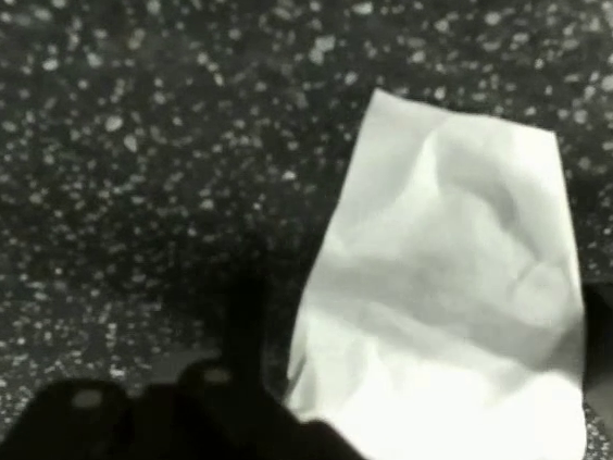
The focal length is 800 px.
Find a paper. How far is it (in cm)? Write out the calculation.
Position in the image: (435, 360)
Opposite edges: (311, 275), (583, 337)
Apparent span = √((583 − 311)² + (337 − 275)²) = 279 px
True span ≈ 5.4 cm
Distance = focal length × true span / apparent span = 800 × 5.4 / 279 = 15.5 cm
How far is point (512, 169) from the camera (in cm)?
13.9
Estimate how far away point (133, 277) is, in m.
0.162
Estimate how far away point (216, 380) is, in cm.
12.1
